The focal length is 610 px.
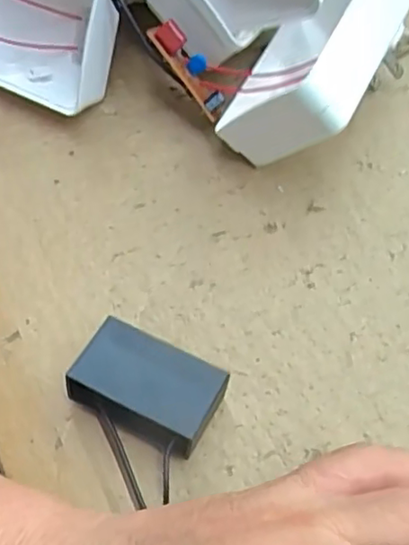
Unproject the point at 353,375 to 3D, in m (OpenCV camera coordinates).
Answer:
(0.054, 0.038, 0.224)

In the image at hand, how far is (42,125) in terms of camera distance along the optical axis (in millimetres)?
280

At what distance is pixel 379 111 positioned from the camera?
11.40 inches

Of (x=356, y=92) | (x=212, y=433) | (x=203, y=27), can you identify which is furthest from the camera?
(x=203, y=27)

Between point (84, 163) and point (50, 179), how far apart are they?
0.017m

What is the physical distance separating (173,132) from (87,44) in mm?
51

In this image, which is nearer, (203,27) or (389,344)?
(389,344)

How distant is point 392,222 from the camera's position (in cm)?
25.8

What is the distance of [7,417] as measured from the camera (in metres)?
0.213

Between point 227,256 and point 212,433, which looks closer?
point 212,433

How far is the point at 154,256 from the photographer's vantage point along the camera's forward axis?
0.247 meters

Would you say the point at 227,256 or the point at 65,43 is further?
the point at 65,43

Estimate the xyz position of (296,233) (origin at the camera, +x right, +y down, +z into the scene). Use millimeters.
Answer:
(37, -15, 255)

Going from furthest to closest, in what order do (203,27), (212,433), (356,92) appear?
(203,27), (356,92), (212,433)

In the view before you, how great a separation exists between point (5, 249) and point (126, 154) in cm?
6.8

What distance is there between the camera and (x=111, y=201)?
0.260m

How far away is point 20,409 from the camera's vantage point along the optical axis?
0.214m

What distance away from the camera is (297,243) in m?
0.251

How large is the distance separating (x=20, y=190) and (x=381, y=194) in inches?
6.05

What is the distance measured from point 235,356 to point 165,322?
3.0 cm

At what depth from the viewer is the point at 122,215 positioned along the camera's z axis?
10.14 inches

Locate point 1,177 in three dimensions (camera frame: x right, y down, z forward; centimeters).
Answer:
(-8.9, -4.2, 26.7)

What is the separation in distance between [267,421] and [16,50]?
20.1 centimetres
